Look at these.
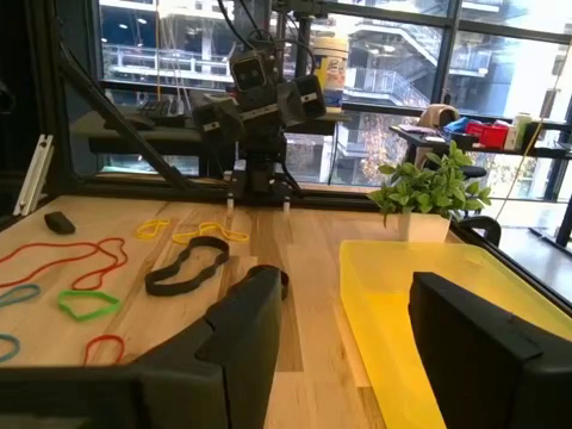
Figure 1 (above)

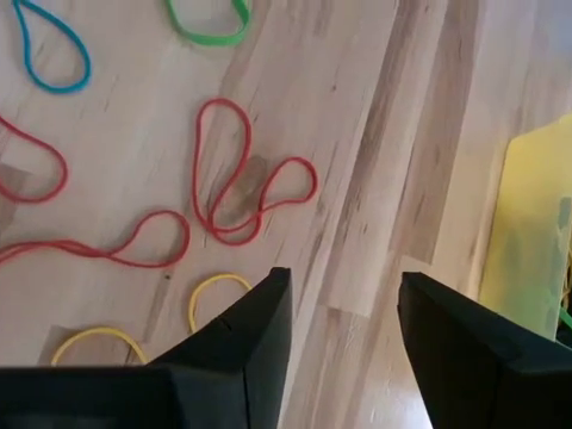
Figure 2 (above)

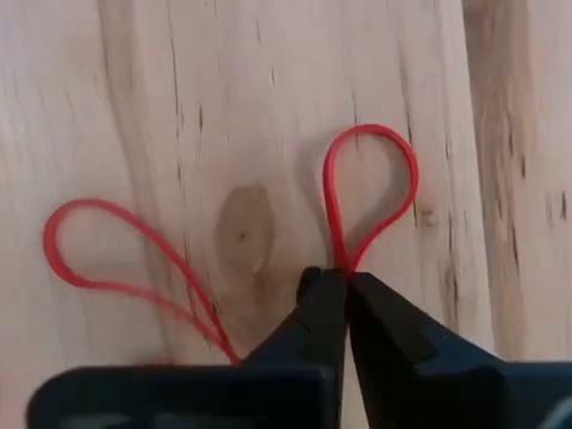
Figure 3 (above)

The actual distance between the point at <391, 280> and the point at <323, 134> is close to 0.04 m.
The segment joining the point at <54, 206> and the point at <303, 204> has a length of 0.06 m.
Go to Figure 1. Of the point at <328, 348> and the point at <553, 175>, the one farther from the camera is the point at <553, 175>.
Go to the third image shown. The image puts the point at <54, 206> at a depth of 0.09 m.
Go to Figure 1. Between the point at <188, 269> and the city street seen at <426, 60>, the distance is 3.22 m.
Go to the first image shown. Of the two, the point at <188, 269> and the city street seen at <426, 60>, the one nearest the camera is the point at <188, 269>.
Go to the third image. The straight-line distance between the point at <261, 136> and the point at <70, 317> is 0.06 m.
